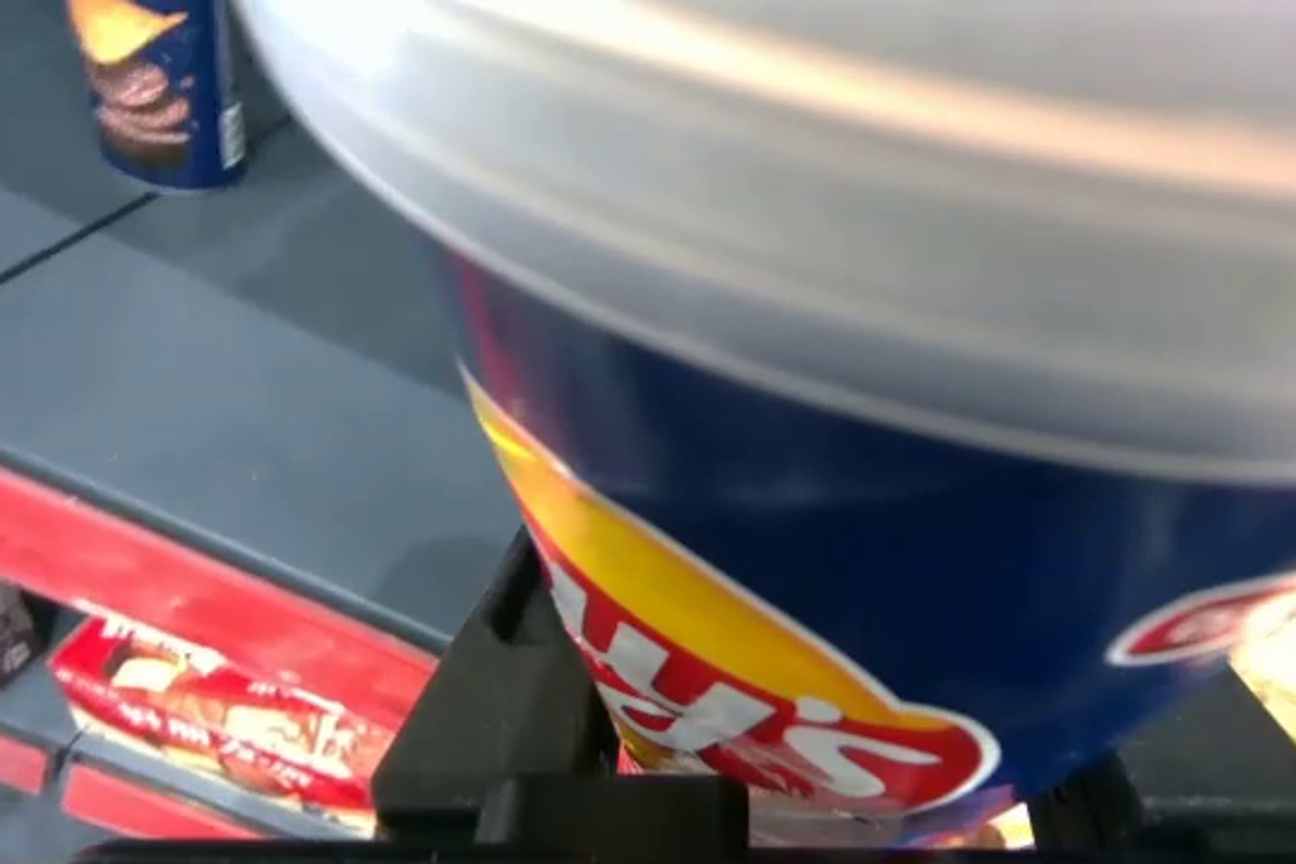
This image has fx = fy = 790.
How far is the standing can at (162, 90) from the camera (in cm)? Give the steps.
True span ≈ 6.1 cm
Endpoints: (93, 102), (230, 80)
Span in pixels = √((230 - 93)² + (102 - 80)²) = 139 px
Distance from the camera = focal length × true span / span in pixels = 790 × 6.1 / 139 = 34.7 cm
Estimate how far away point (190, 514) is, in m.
0.296
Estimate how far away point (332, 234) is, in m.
0.413
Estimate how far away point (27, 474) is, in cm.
28.6
